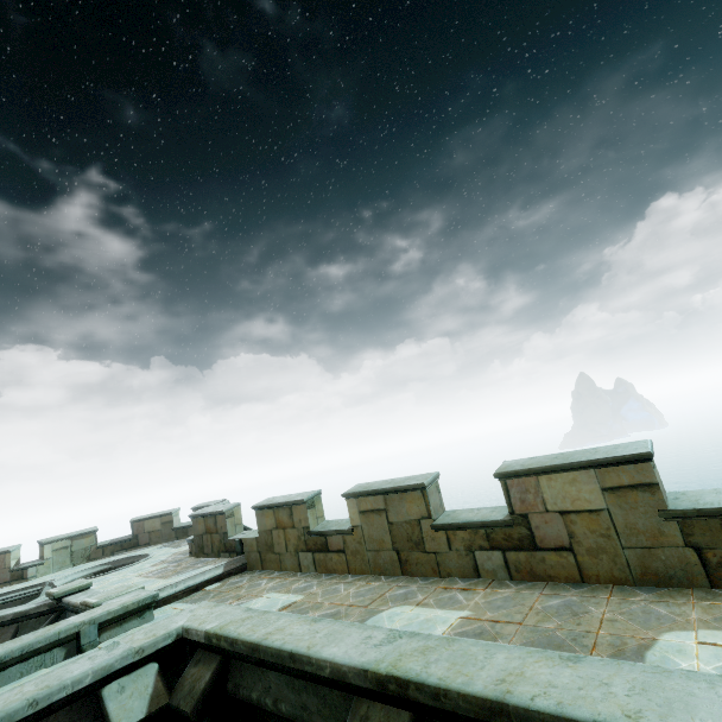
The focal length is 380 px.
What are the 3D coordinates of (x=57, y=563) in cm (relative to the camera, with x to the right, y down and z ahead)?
(-1397, 946, 1714)

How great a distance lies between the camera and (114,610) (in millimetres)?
7948

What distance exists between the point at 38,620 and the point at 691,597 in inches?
583

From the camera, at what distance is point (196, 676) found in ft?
17.3

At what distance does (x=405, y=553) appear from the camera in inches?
311

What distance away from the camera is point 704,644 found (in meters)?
3.96

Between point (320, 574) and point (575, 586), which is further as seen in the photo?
point (320, 574)

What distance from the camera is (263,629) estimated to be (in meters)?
5.15

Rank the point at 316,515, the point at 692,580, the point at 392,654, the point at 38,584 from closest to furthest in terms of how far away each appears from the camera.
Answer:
the point at 392,654, the point at 692,580, the point at 316,515, the point at 38,584

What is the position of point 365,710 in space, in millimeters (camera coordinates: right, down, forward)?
(36, 3428, 3638)

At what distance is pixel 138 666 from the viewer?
546 centimetres

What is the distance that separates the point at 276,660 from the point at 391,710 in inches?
66.1

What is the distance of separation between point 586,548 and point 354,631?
3.82 metres

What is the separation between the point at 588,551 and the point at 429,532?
2790 mm

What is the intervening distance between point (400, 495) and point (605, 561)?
144 inches

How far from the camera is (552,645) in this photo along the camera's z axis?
4476mm

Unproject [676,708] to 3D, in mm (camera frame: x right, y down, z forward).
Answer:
(2079, 2317, 2504)

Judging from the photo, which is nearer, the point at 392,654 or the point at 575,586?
the point at 392,654

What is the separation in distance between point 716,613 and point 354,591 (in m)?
5.56

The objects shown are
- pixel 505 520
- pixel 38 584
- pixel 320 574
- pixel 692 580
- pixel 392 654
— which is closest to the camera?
pixel 392 654

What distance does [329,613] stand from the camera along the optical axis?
6.79 m

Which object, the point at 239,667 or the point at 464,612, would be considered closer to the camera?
the point at 239,667

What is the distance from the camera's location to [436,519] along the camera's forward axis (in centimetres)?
764
